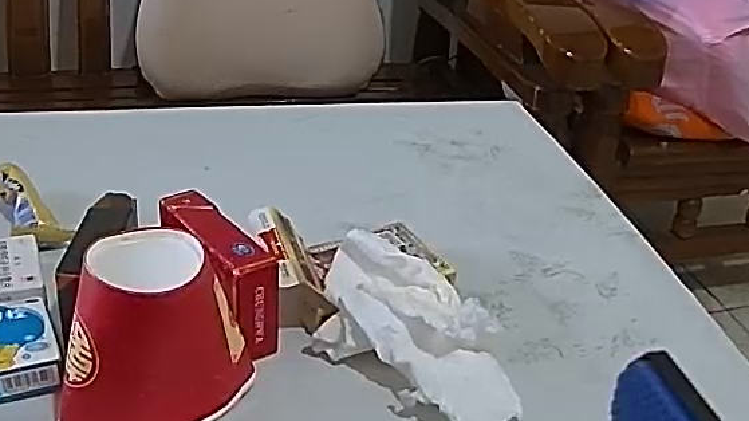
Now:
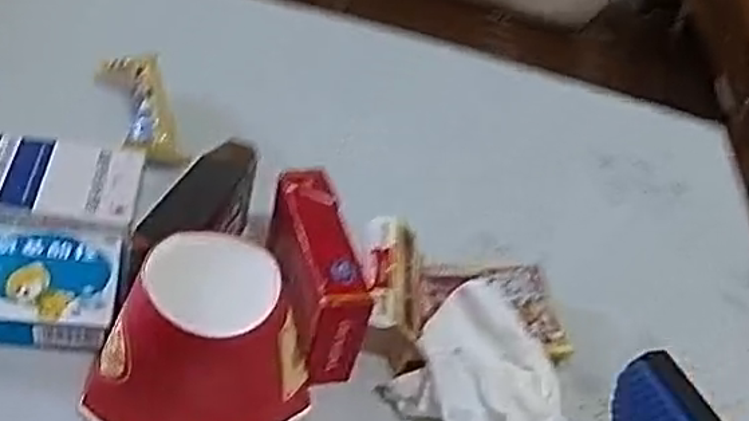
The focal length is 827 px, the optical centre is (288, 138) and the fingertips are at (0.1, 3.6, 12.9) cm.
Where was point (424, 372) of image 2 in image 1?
[339, 314]
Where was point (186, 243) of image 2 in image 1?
[110, 242]
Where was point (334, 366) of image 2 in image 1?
[262, 336]
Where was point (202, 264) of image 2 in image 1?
[131, 250]
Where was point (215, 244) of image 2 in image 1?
[134, 238]
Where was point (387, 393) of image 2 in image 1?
[315, 348]
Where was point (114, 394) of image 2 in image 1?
[86, 401]
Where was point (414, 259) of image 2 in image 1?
[296, 238]
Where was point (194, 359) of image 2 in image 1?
[152, 327]
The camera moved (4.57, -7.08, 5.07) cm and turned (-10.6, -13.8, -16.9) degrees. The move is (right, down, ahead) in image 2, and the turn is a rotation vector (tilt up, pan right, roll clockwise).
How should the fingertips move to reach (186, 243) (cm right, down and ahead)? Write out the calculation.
Same point in image 1: (110, 242)
Lens distortion: small
With the camera's turn undone = (110, 242) rotated by (10.6, 13.8, 16.9) degrees = (310, 63)
Shift in y = 63 - 243 = -180 px
Pixels from centre = 63 - 138 = -75 px
Depth = (focal length · move down - pixels from centre · move ahead) / shift = (827 · (-7.08) - (-75) · 5.07) / (-180) = (-5855.16 - (-380.25)) / (-180) = -5474.91 / (-180) = 30.4 cm
Right of the camera = (x - centre x) · depth / focal length = (186 - 288) · 30.4 / 827 = -3.7 cm
Down from the camera = (y - centre y) · depth / focal length = (243 - 138) · 30.4 / 827 = 3.9 cm
Offset = (right, down, depth) - fingertips = (-3.7, 3.9, 30.4) - (0.1, 3.6, 12.9) = (-3.8, 0.3, 17.5) cm
Would closing now pinch that exact spot? no
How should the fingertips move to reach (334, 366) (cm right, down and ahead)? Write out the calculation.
Same point in image 1: (262, 336)
Lens distortion: small
With the camera's turn undone = (262, 336) rotated by (10.6, 13.8, 16.9) degrees = (425, 196)
Shift in y = 196 - 366 = -170 px
Pixels from centre = 196 - 138 = 58 px
Depth = (focal length · move down - pixels from centre · move ahead) / shift = (827 · (-7.08) - 58 · 5.07) / (-170) = (-5855.16 - 294.06) / (-170) = -6149.22 / (-170) = 36.2 cm
Right of the camera ≈ 2.1 cm
Down from the camera ≈ 10.3 cm
Offset = (right, down, depth) - fingertips = (2.1, 10.3, 36.2) - (0.1, 3.6, 12.9) = (2.0, 6.7, 23.3) cm
Would closing now pinch that exact spot? no
